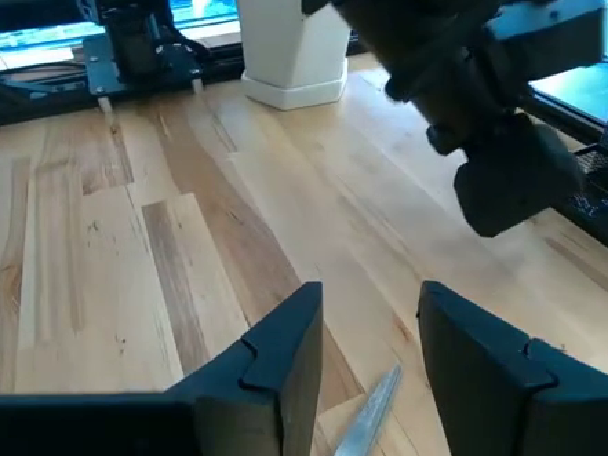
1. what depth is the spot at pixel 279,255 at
33.0 cm
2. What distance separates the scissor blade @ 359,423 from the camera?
22.9 cm
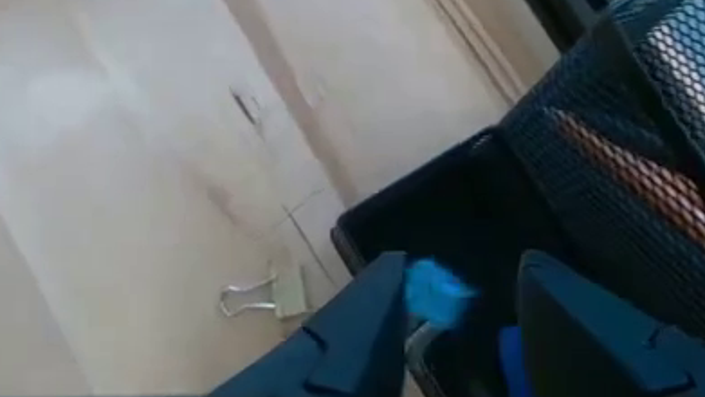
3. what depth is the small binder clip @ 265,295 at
17.8 cm
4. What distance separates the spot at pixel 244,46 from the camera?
19.2 cm
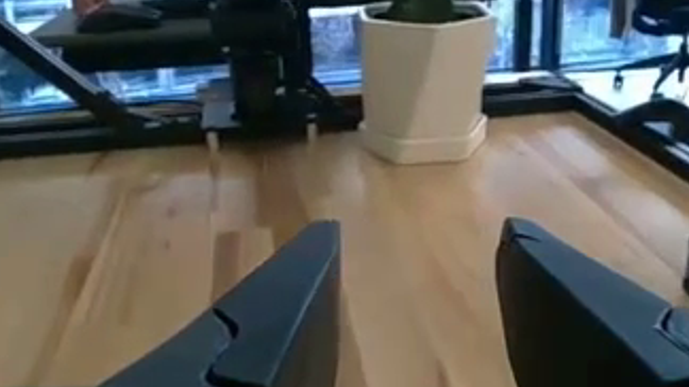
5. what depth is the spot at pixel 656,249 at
49.9 cm
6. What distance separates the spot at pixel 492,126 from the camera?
76.2 cm
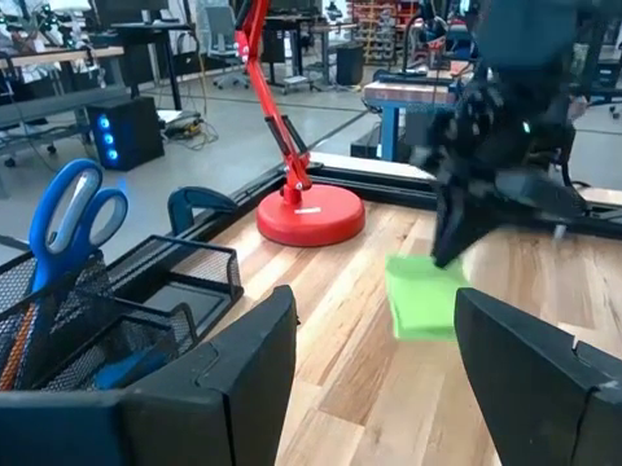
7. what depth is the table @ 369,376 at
33.9 cm
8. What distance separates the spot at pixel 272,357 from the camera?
8.0 cm
